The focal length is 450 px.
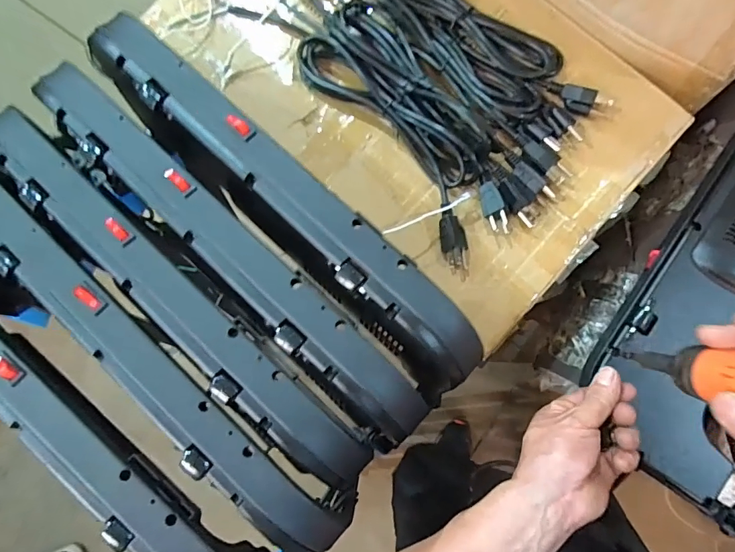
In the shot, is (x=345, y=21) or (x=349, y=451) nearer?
(x=349, y=451)

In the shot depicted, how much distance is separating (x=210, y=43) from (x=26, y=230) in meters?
0.28

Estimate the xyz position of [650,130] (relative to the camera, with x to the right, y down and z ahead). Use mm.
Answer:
(299, -152, 457)

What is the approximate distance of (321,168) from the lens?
50.2 cm

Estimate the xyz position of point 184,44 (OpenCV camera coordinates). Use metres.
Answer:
(-0.202, -0.256, 0.538)

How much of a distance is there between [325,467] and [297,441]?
3.2 cm

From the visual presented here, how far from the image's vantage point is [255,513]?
0.35 m

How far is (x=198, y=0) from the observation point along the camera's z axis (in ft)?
1.78

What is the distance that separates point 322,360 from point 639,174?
376 millimetres

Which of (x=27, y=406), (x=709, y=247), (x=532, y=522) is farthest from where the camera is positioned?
(x=709, y=247)

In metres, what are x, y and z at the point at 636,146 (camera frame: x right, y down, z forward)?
(0.285, -0.136, 0.458)

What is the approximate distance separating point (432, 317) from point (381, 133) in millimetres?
249

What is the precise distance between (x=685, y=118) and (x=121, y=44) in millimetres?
545

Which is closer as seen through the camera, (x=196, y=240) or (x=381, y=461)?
(x=196, y=240)

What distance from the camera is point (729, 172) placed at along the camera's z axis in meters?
0.46

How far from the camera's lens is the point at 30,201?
40.8 cm

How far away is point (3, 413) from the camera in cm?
38.2

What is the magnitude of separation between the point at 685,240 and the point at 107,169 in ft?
1.85

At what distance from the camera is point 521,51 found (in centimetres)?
48.6

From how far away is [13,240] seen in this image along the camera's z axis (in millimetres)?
405

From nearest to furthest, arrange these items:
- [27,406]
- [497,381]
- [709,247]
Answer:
[27,406] < [709,247] < [497,381]

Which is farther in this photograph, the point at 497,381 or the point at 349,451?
the point at 497,381

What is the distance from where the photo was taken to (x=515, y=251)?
1.514 ft
